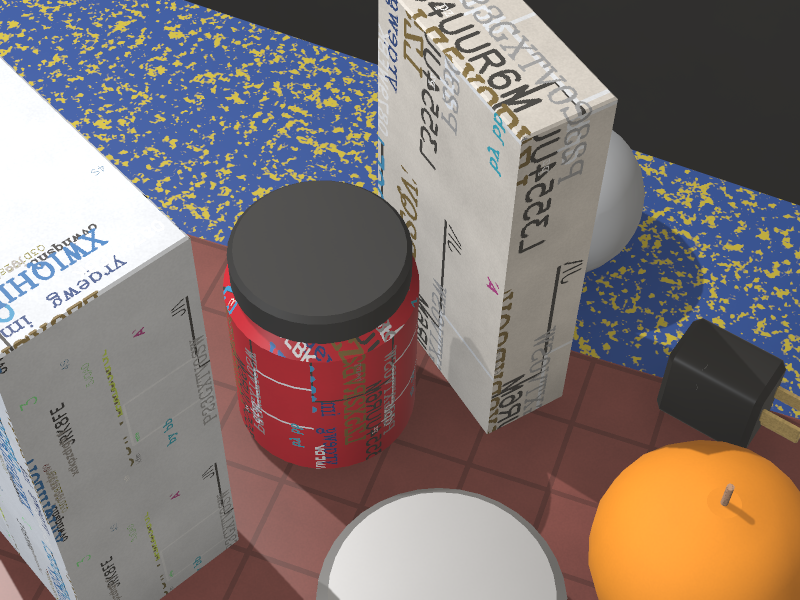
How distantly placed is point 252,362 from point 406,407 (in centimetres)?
7.1

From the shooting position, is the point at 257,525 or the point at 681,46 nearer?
the point at 257,525

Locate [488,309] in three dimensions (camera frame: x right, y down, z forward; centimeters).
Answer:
(3.1, 0.3, 50.8)

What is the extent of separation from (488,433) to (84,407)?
198 millimetres

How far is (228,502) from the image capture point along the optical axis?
20.01 inches

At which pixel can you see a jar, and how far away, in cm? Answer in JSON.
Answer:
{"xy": [323, 322], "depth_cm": 47.7}

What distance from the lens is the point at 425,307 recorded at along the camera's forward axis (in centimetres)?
56.4

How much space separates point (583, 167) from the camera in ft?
1.507

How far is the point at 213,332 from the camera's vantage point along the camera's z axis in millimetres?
591

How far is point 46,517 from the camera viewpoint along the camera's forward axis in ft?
1.416

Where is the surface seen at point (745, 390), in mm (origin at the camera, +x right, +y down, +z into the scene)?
(127, 33, 532)

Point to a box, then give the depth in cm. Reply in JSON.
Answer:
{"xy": [491, 190], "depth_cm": 46.4}

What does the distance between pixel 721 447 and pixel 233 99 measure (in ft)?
0.988

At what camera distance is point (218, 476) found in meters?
0.491

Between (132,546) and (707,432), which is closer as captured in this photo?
(132,546)

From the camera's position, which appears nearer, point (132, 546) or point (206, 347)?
point (206, 347)

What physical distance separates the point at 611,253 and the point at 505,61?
15.3cm

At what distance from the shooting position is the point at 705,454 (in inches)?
18.91

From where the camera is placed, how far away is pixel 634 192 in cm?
57.6
